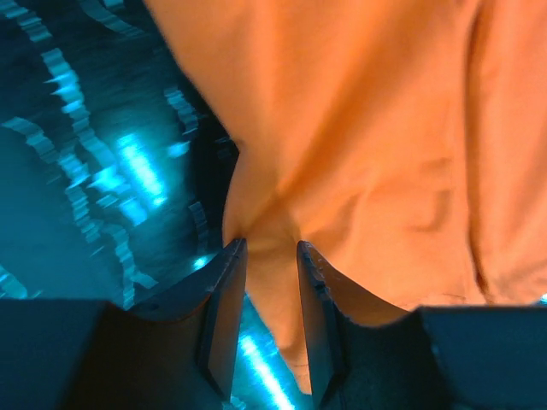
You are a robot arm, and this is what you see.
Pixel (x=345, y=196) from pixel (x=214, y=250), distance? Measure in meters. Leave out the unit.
0.066
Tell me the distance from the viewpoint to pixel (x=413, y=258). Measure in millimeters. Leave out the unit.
180
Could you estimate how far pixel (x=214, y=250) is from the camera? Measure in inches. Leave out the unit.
6.0
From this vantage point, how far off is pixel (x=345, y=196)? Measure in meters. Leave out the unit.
0.158
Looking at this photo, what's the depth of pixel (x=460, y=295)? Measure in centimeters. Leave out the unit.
19.5
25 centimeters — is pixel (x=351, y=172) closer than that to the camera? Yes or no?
yes
